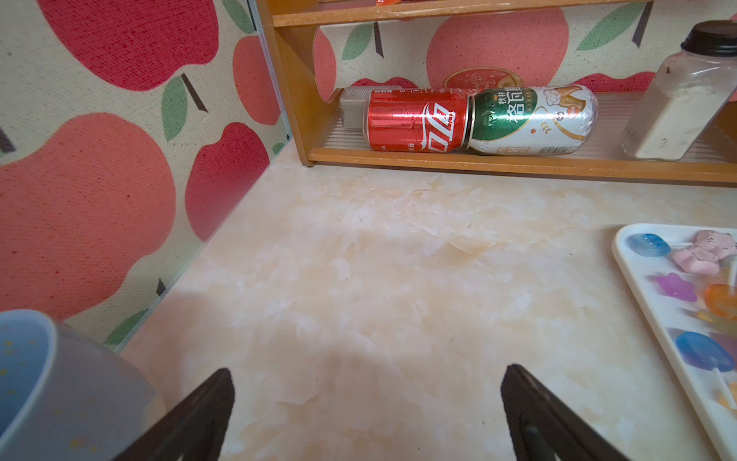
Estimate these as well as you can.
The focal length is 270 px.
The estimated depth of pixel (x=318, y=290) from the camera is 23.2 centimeters.
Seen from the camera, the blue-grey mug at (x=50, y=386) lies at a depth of 10.5 centimeters.
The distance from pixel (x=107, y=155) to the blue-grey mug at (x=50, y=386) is 20.9 centimeters.
